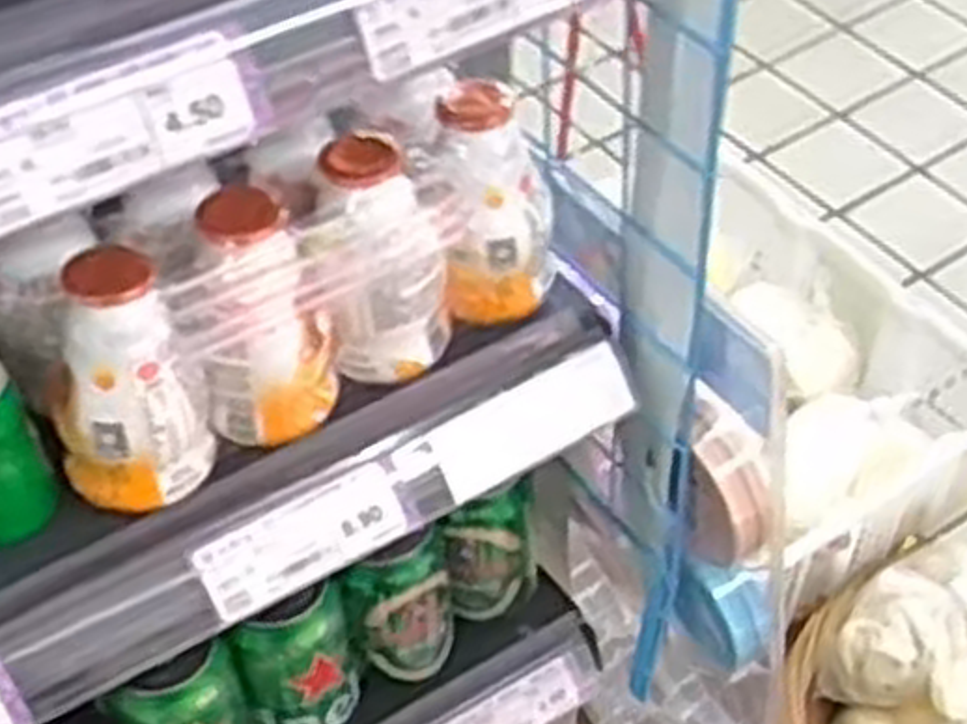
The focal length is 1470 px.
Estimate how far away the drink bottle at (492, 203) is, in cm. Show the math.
Opposite edges: (486, 79), (503, 324)
Physical size ≈ 10.8 cm
Apparent size = sqrt((503 - 486)^2 + (324 - 79)^2) = 246 px
Depth = focal length * physical size / apparent size = 1470 * 10.8 / 246 = 64.5 cm
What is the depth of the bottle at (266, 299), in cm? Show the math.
Opposite edges: (243, 181), (276, 446)
Physical size ≈ 10.8 cm
Apparent size = sqrt((276 - 243)^2 + (446 - 181)^2) = 267 px
Depth = focal length * physical size / apparent size = 1470 * 10.8 / 267 = 59.5 cm
